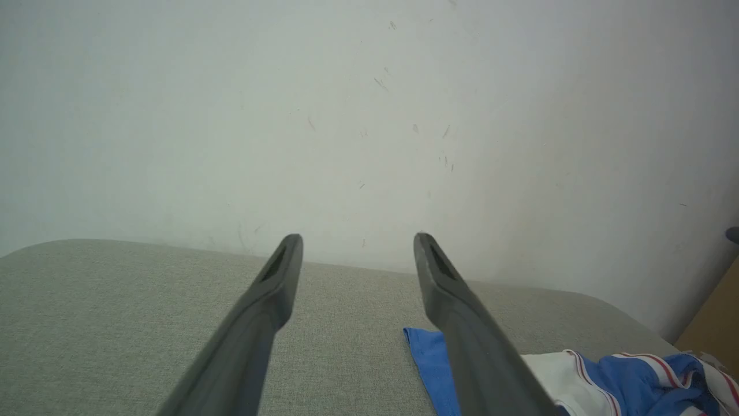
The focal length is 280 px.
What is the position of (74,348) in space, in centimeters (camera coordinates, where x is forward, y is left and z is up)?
(23.6, 26.5, -11.4)

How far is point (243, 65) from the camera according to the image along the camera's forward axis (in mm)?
471

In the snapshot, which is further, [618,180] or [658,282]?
[658,282]

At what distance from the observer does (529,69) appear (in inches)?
20.44

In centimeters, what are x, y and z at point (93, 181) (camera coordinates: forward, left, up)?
(51.2, 52.4, 7.6)

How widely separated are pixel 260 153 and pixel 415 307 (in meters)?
0.389

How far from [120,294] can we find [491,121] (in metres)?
0.641

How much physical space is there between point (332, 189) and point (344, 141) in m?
0.096

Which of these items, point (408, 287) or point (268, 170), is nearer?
point (408, 287)

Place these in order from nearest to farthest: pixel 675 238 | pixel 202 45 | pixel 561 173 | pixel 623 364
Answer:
pixel 623 364
pixel 202 45
pixel 561 173
pixel 675 238

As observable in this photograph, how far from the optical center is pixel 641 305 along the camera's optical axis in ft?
2.643

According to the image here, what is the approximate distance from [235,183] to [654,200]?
0.982 metres

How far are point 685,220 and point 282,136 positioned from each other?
1.039m

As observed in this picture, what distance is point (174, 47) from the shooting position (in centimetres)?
45.1

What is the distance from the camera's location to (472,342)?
0.065 meters

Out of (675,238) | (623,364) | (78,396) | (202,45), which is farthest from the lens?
(675,238)

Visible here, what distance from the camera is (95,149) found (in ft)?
1.617

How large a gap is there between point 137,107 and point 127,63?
71mm

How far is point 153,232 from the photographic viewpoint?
22.09 inches

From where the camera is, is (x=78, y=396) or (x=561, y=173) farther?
(x=561, y=173)

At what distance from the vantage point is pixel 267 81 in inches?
19.07

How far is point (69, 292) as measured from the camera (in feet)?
0.984

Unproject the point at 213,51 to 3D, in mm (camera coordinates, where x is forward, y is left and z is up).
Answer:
(459, 261, 284)
